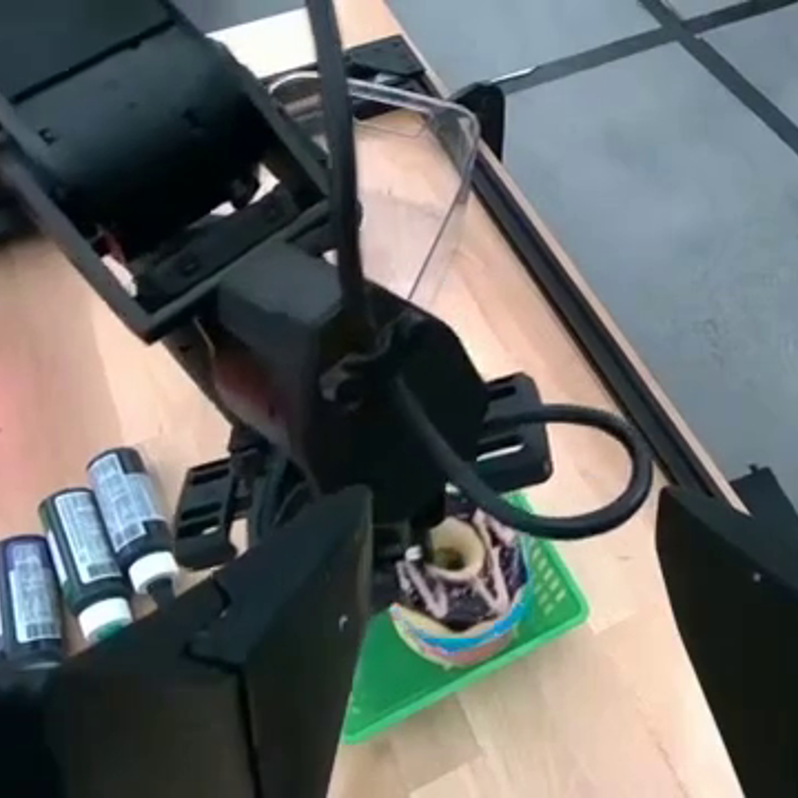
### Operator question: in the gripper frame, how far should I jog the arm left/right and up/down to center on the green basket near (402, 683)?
left: 4.3 centimetres / down: 25.6 centimetres

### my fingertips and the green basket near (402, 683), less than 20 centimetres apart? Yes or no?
no

